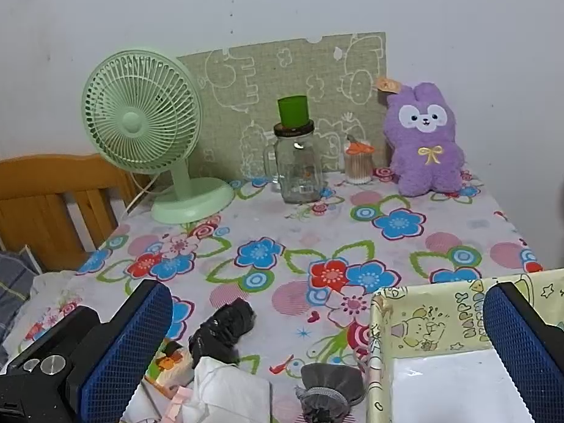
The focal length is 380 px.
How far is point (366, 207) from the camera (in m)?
0.648
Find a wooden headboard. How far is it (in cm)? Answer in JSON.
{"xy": [16, 198], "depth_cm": 82.8}
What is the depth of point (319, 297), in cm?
44.8
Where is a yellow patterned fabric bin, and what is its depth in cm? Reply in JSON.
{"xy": [437, 320], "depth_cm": 30.6}
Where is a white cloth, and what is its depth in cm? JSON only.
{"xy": [226, 416], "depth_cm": 25.2}
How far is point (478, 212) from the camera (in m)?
0.590
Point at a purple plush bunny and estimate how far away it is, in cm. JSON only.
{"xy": [420, 124], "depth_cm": 66.6}
